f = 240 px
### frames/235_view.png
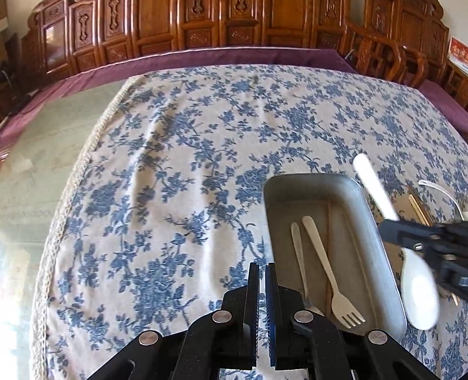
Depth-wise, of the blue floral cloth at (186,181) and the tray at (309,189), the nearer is the tray.
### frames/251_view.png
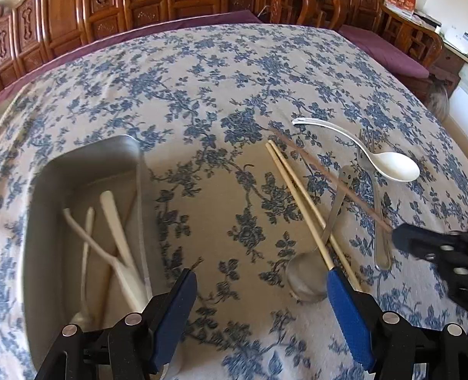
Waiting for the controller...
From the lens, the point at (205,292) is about 17.8cm away.
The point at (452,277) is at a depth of 8.3cm.
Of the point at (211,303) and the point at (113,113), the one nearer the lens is the point at (211,303).
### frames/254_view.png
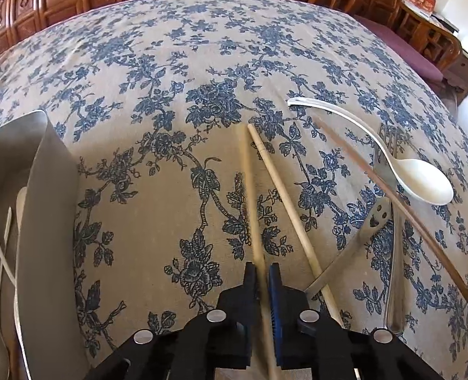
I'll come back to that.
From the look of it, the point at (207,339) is 6.4cm from the camera.
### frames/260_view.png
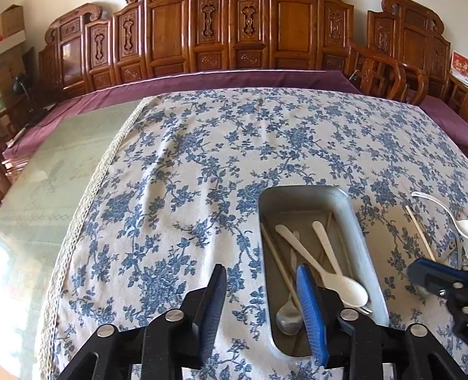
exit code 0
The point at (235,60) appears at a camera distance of 119.2cm.
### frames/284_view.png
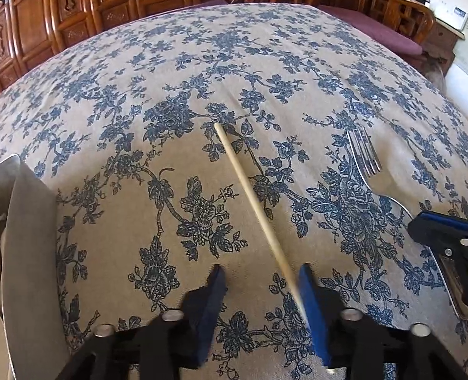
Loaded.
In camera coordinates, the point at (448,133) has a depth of 20.1cm.
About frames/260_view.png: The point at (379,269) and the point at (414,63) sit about 155.7cm from each other.
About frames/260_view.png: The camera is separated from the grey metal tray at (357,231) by 25.1cm.
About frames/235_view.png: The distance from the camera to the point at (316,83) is 55.3cm.
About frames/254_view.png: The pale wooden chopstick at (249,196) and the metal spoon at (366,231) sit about 8.5cm from each other.
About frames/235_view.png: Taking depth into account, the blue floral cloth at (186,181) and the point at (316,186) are 18.0cm apart.
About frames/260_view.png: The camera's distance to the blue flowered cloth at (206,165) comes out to 42.9cm.
